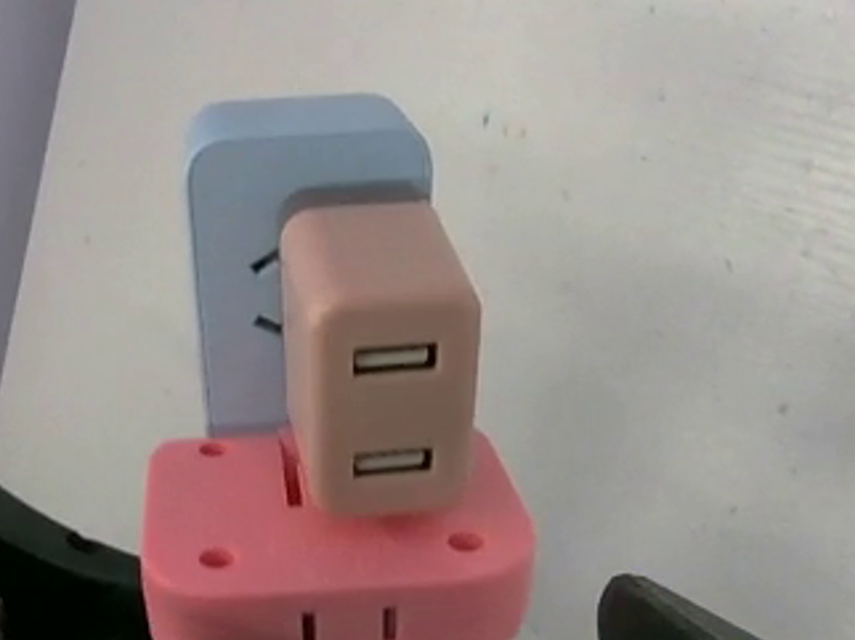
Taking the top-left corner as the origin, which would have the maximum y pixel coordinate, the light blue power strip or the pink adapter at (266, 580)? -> the pink adapter
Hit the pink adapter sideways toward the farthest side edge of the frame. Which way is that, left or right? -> right
